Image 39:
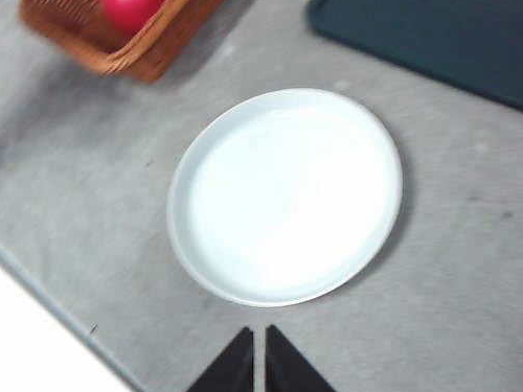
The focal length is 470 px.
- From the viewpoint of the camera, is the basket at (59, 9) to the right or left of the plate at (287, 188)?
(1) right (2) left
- 2
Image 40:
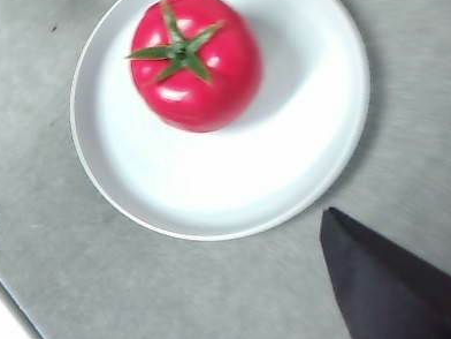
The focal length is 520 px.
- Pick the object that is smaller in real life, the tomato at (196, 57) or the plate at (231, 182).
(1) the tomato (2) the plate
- 1
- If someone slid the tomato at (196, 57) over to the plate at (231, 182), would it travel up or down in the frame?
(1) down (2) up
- 1
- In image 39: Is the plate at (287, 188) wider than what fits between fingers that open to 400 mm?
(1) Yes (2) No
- 2
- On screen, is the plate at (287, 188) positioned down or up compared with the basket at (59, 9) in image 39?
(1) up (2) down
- 2
